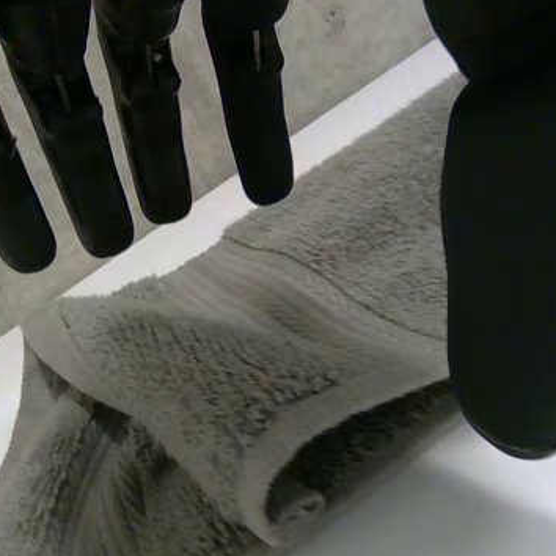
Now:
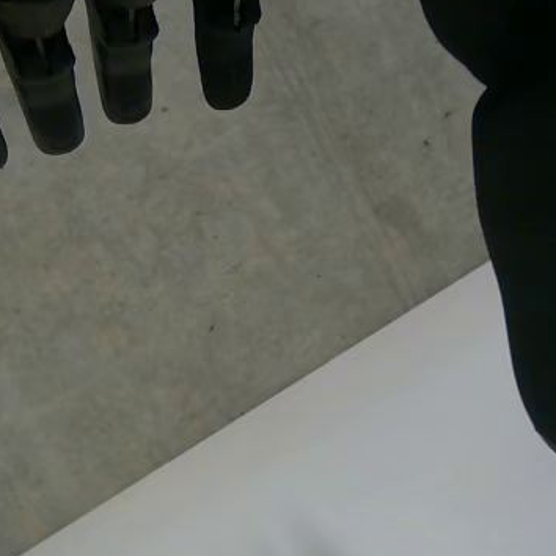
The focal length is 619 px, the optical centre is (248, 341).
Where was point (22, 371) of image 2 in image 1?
out of view
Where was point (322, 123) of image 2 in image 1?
out of view
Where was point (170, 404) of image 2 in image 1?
out of view
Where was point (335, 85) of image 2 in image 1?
out of view
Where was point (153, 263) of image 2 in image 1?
out of view
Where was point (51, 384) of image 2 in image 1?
out of view
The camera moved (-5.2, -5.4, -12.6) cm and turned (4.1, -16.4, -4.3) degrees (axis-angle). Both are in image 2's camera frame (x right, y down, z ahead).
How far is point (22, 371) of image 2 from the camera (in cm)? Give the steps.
In image 1: out of view, so can't triangulate
Depth ≈ 63.3 cm
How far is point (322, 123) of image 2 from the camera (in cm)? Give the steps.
In image 1: out of view, so can't triangulate
Depth ≈ 65.6 cm
